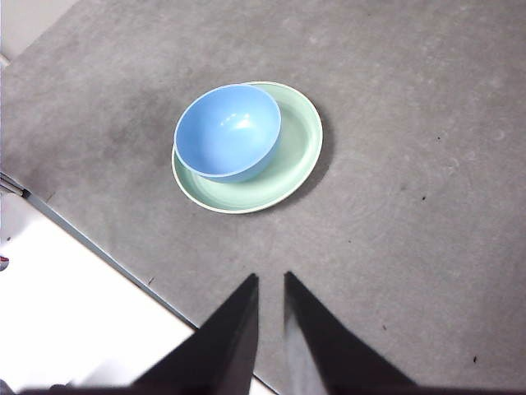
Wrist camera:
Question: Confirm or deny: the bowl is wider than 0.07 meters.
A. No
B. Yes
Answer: B. Yes

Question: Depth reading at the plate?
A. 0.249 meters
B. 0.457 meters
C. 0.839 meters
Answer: B. 0.457 meters

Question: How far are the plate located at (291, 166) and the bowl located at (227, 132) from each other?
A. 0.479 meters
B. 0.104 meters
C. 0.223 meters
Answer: B. 0.104 meters

